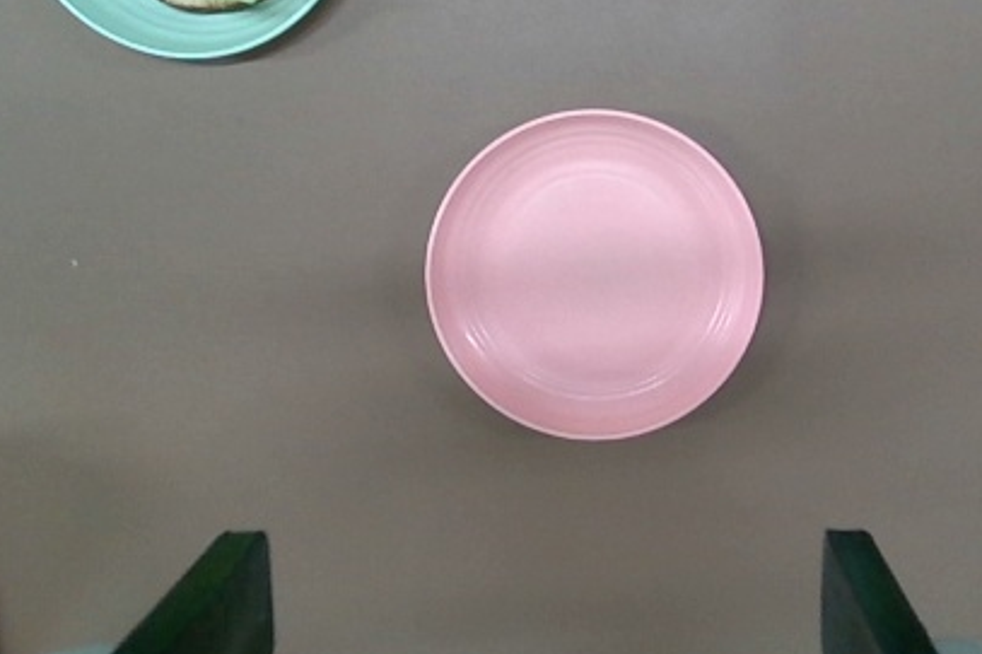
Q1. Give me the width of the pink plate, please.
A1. I'd put it at 19.8 cm.

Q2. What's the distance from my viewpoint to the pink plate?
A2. The depth is 57.1 cm.

